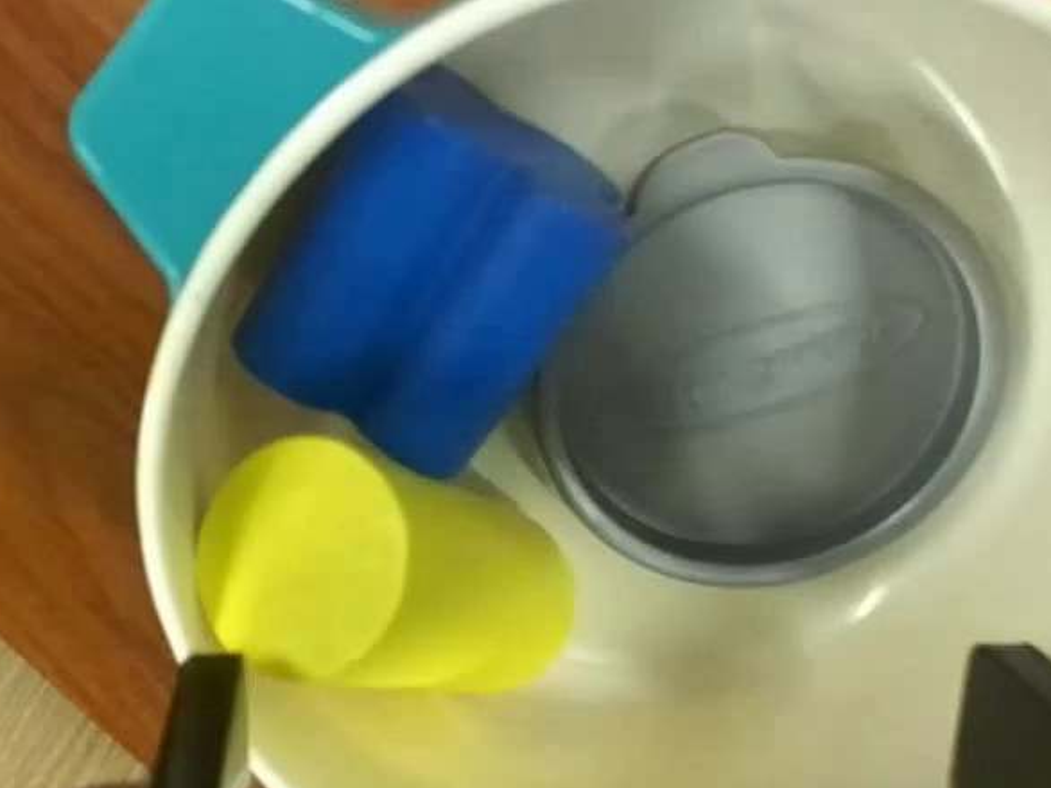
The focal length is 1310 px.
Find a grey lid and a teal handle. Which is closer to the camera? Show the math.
Grey lid: pixel (768, 381), depth ≈ 19.3 cm
Teal handle: pixel (241, 43), depth ≈ 13.1 cm
Comparison: 13.1 < 19.3
Closer to the camera: teal handle
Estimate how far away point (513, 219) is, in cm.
14.5
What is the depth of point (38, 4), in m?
0.19
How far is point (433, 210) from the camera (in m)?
0.14
